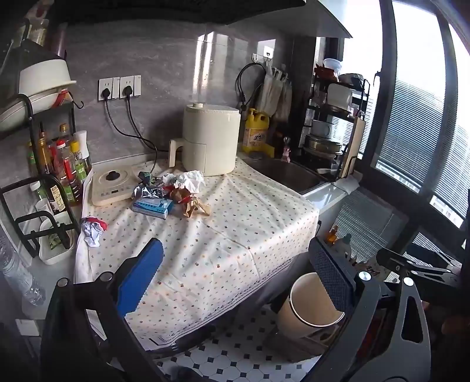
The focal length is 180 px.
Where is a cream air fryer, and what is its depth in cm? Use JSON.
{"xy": [210, 139], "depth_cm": 60.8}
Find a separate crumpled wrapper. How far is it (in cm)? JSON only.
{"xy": [93, 229], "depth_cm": 32.1}
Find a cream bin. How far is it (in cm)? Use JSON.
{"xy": [306, 306], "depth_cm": 64.7}
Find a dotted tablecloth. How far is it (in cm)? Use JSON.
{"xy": [223, 235], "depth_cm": 43.8}
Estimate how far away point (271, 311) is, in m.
1.063
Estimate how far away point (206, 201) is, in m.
0.548
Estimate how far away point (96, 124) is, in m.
0.520
